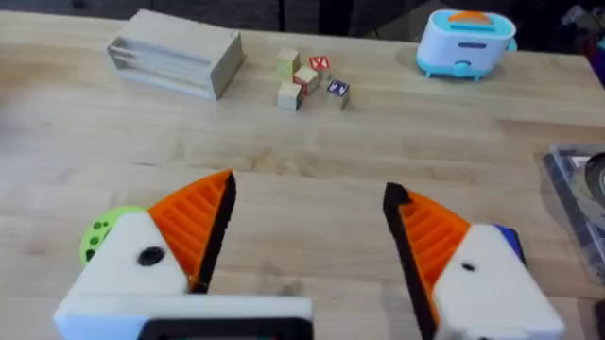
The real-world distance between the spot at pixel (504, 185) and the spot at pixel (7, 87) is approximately 77.8 cm.
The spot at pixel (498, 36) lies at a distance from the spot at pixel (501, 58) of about 13.2 cm.
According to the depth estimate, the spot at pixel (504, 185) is 48.8 cm from the camera.
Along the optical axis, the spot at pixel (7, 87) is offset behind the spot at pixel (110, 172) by 8.0 cm.
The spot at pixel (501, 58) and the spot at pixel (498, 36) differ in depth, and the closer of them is the spot at pixel (498, 36).
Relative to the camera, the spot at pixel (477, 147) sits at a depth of 52.3 cm.
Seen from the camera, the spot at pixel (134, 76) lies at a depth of 56.8 cm.
